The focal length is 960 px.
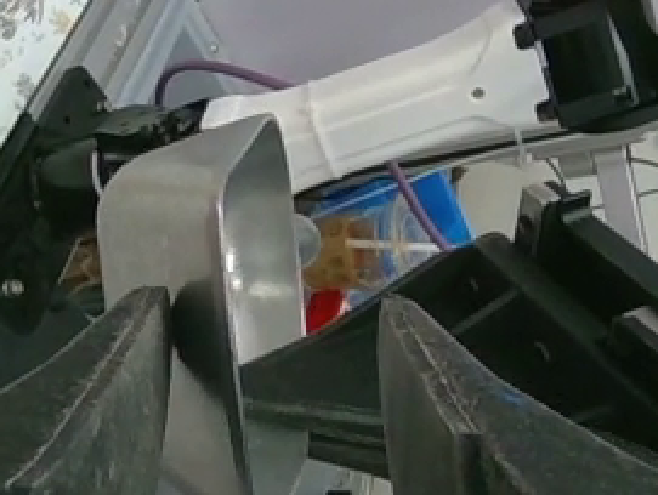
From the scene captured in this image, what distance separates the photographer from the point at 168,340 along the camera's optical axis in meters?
0.142

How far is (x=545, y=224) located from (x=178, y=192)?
5.10 inches

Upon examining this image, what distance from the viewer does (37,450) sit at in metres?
0.084

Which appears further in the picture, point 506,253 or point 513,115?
point 513,115

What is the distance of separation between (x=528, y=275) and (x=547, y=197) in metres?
0.021

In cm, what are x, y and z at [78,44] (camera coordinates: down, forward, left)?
(-15.0, 69.1, 18.5)

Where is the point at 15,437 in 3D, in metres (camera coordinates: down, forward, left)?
(0.017, 0.087, 0.029)

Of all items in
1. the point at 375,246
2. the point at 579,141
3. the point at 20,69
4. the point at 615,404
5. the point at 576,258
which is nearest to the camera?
the point at 615,404

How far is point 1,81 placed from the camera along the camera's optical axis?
0.615m

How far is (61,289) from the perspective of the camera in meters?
0.642

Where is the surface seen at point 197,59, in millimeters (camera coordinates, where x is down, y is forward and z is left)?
(-169, 845, 118)

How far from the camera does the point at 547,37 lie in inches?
19.80

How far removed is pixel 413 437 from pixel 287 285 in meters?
0.138

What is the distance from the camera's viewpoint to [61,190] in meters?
0.610

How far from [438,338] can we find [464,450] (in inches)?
1.43

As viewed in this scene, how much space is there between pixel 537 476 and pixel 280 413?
162mm

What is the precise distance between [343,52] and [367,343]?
0.665m

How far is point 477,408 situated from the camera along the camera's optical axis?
9.7cm

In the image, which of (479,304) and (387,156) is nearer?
(479,304)

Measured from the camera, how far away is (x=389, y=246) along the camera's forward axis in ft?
3.011

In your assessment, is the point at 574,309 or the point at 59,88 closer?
the point at 574,309

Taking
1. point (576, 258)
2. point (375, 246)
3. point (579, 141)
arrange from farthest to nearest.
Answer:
point (375, 246)
point (579, 141)
point (576, 258)

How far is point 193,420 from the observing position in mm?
164
